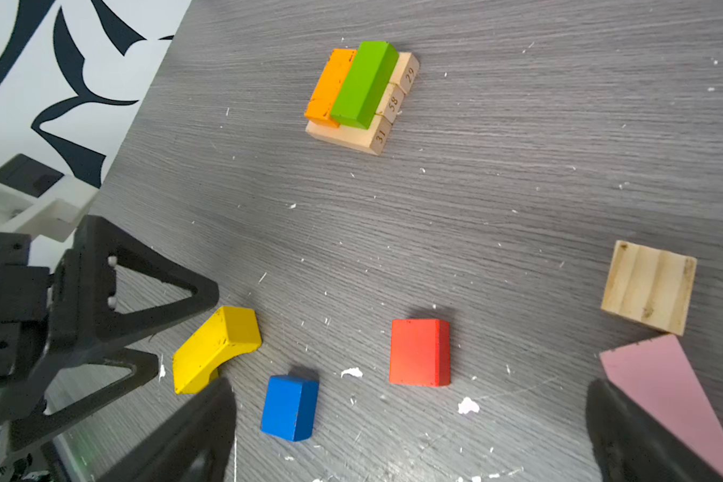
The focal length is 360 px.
To help someone find the pink block seen at x=647, y=369, should I tell them to look left of the yellow block seen at x=226, y=338 in the image?
no

Someone named the side of the yellow block seen at x=226, y=338 that the pink block seen at x=647, y=369 is on and got it right. Which side did they name, right or left?
right

If a background remover erased everything farther away than the nearer of the yellow block seen at x=226, y=338 and the tan cube seen at x=647, y=293, would the yellow block seen at x=226, y=338 be erased?
yes

After a quarter turn counterclockwise, is the blue block seen at x=290, y=402 below or above the tan cube seen at x=647, y=293?
below

In a depth map from this camera where larger values mean farther, would the blue block seen at x=290, y=402 have a larger value than the pink block seen at x=647, y=369?
yes

Loading items starting from the right side of the image, is the blue block seen at x=290, y=402 loaded after or before the tan cube seen at x=647, y=293?
after

